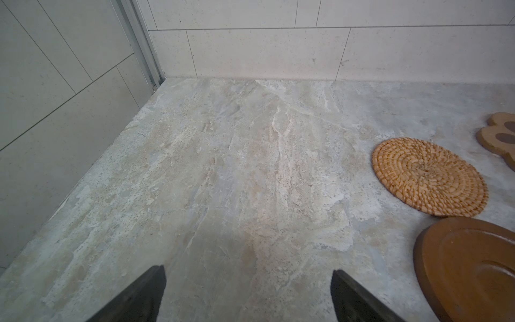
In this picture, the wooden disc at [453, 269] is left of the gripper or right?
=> right
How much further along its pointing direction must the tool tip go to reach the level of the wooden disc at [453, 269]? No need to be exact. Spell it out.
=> three centimetres
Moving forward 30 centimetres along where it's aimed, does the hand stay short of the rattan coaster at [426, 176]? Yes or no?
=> no
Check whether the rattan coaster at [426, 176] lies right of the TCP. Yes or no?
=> yes
